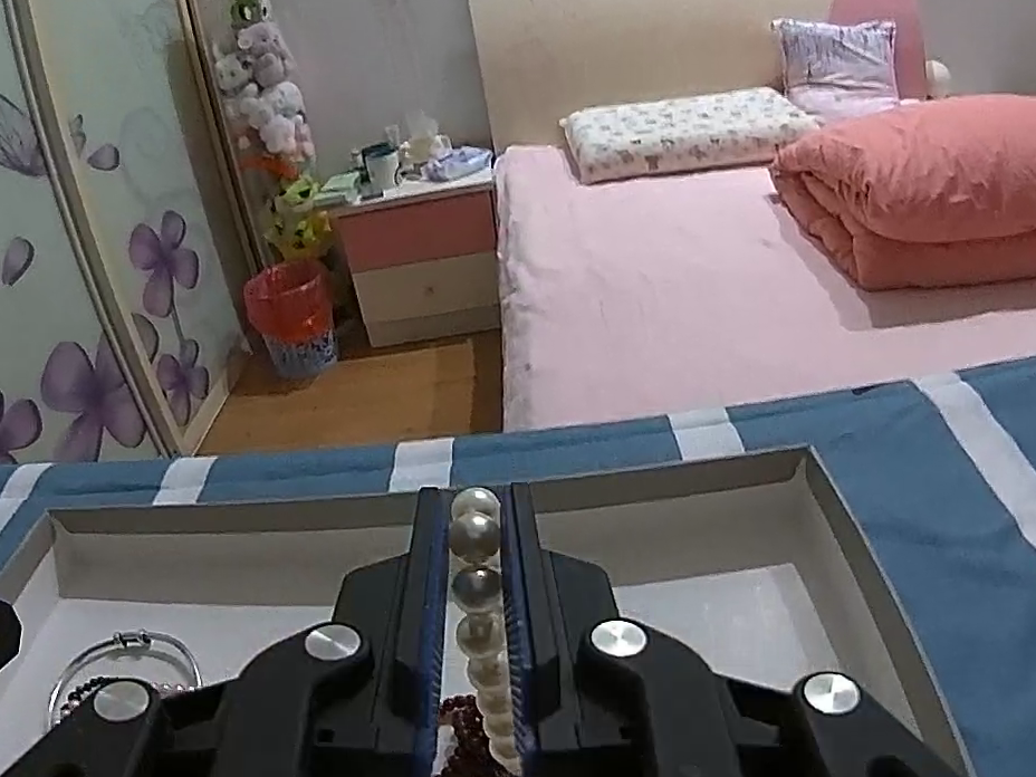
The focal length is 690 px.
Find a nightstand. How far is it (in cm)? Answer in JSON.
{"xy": [416, 247], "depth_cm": 188.5}
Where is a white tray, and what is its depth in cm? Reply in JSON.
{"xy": [745, 558], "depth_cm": 22.3}
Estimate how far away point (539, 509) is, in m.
0.241
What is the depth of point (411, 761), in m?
0.063
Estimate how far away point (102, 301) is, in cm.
141.8
